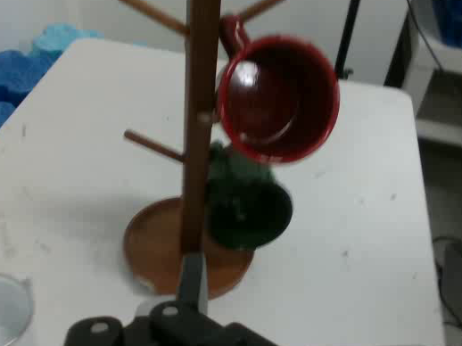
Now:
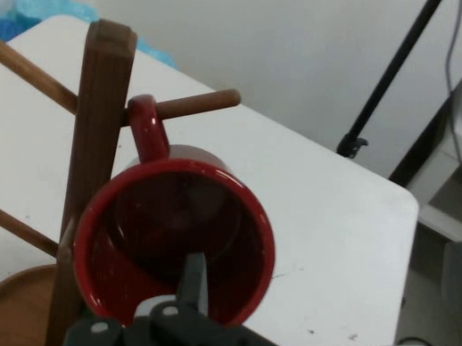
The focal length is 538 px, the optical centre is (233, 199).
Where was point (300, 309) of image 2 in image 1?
[347, 187]
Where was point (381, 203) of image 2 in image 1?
[380, 103]
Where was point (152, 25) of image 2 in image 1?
[139, 35]
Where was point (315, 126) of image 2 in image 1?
hidden
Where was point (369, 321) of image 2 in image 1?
[401, 182]
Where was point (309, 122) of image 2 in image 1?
hidden
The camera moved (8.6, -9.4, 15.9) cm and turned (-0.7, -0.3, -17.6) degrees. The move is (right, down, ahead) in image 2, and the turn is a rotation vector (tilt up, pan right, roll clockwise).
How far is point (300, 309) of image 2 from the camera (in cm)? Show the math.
Same point in image 1: (347, 187)
Lens distortion: small
Corrected for the turn = (347, 187) rotated by (0.7, 0.3, 17.6) degrees = (349, 216)
Parallax in y = 216 − 309 = -93 px
Pixels from centre = 216 − 199 = 17 px
Depth = (focal length × move down − pixels from centre × move ahead) ÷ parallax = (538 × (-9.4) − 17 × 15.9) ÷ (-93) = (-5057.2 − 270.3) ÷ (-93) = -5327.5 ÷ (-93) = 57.3 cm
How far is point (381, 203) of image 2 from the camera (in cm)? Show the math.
Same point in image 1: (380, 103)
Lens distortion: small
Corrected for the turn = (380, 103) rotated by (0.7, 0.3, 17.6) degrees = (406, 146)
Parallax in y = 146 − 203 = -57 px
Pixels from centre = 146 − 199 = -53 px
Depth = (focal length × move down − pixels from centre × move ahead) ÷ parallax = (538 × (-9.4) − (-53) × 15.9) ÷ (-57) = (-5057.2 − (-842.7)) ÷ (-57) = -4214.5 ÷ (-57) = 73.9 cm
